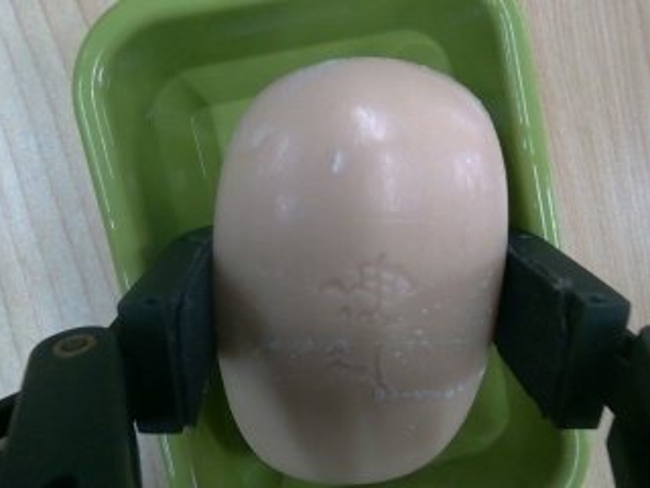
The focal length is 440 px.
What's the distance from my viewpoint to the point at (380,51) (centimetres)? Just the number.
11.5
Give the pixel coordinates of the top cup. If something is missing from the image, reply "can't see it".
can't see it
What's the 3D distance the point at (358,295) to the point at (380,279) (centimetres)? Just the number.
0.5
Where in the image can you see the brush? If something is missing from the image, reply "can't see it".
can't see it
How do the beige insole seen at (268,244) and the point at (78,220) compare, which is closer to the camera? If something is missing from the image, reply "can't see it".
can't see it
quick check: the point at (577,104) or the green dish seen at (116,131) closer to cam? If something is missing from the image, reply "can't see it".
green dish seen at (116,131)
